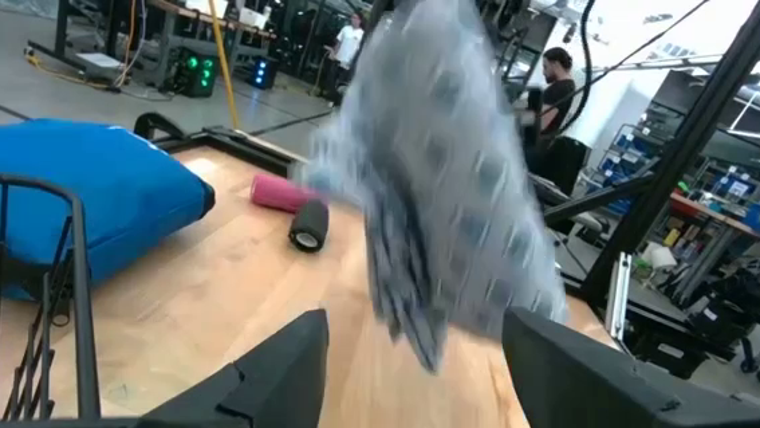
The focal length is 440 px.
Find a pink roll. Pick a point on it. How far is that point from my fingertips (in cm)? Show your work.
Where the fingertips would meet: pixel (416, 321), depth ≈ 11.0 cm
Pink roll: pixel (275, 193), depth ≈ 60.1 cm
Forward = object depth - fingertip depth = 60.1 - 11.0 = 49.1 cm
Right of the fingertips ≈ -15.0 cm
Down from the fingertips ≈ -9.1 cm
Total distance = √(forward² + right² + down²) = √(49.1² + (-15.0)² + (-9.1)²) = 52.1 cm
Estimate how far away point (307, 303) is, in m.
0.434
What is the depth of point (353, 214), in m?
0.729
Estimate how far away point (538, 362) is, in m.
0.088
